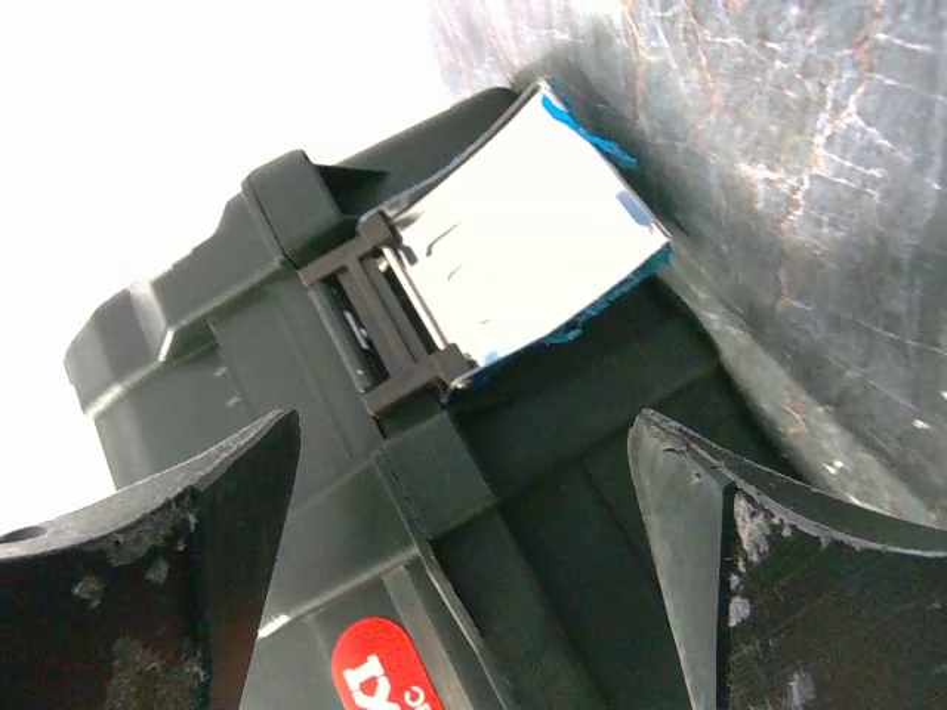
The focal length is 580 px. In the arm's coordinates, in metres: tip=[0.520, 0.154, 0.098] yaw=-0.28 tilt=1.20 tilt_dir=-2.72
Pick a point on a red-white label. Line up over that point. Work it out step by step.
Red-white label: pixel (388, 685)
Where the gripper would land: (743, 279)
Offset right in the image: about 0.062 m, after correcting for the viewing angle (in raw pixels, the point is left of the landing spot)
Offset up in the image: about -0.030 m
Image right, in the arm's axes = (cos(yaw), sin(yaw)) = (cos(-0.28), sin(-0.28)) = (0.961, -0.276)
Image up, in the arm's axes = (-sin(yaw), cos(yaw)) = (0.276, 0.961)
Move = offset right * image right + offset up * image up = 0.062 * (0.961, -0.276) + (-0.030) * (0.276, 0.961) = (0.051, -0.046) m
Goal = tip + move = (0.520, 0.154) + (0.051, -0.046) = (0.571, 0.108) m
Length of the move = sqrt(0.051^2 + (-0.046)^2) = 0.069 m
Already lined up (within 0.02 m)? 0.069 >= 0.02, so no
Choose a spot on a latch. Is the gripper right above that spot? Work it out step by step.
Latch: pixel (511, 252)
Where the gripper would land: (743, 279)
Offset right in the image: about -0.039 m
Offset up in the image: about -0.028 m, after correcting for the viewing angle (in raw pixels, the point is above the landing spot)
Image right, in the arm's axes = (cos(yaw), sin(yaw)) = (cos(-0.28), sin(-0.28)) = (0.961, -0.276)
Image up, in the arm's axes = (-sin(yaw), cos(yaw)) = (0.276, 0.961)
Move = offset right * image right + offset up * image up = -0.039 * (0.961, -0.276) + (-0.028) * (0.276, 0.961) = (-0.045, -0.016) m
Goal = tip + move = (0.520, 0.154) + (-0.045, -0.016) = (0.475, 0.138) m
Length of the move = sqrt((-0.045)^2 + (-0.016)^2) = 0.048 m
Lined up (within 0.02 m)? 0.048 >= 0.02, so no
